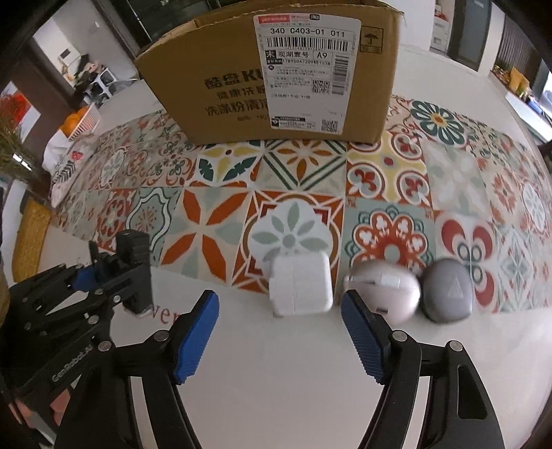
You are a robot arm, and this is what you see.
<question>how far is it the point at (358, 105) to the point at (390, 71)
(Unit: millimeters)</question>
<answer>I'd say 48 mm.</answer>
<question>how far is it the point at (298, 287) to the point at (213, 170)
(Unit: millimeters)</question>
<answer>I'd say 171 mm.</answer>
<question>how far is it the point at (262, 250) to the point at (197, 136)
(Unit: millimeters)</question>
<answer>I'd say 171 mm.</answer>
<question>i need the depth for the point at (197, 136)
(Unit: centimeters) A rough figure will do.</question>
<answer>Maybe 23 cm.</answer>
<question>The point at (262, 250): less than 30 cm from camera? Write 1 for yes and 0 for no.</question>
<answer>1</answer>
